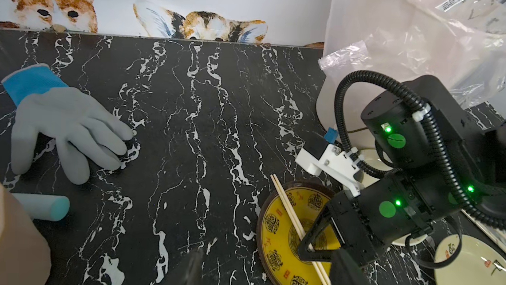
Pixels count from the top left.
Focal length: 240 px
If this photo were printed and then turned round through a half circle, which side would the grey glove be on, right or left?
right
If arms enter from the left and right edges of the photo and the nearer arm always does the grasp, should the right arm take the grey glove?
no
